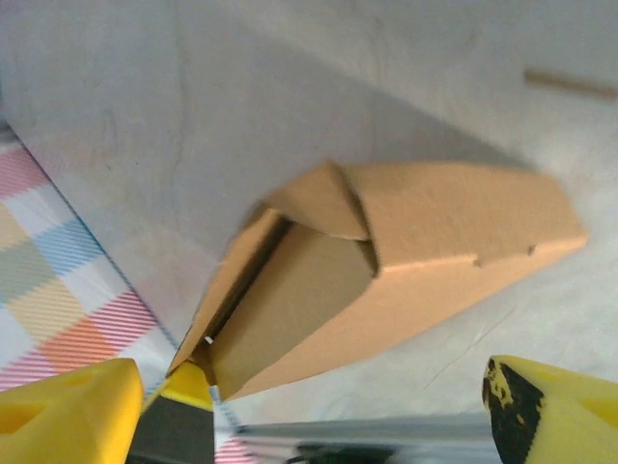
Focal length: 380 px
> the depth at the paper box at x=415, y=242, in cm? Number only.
12.8
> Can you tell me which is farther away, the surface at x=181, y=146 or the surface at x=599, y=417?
surface at x=181, y=146
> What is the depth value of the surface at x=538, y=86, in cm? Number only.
18.6
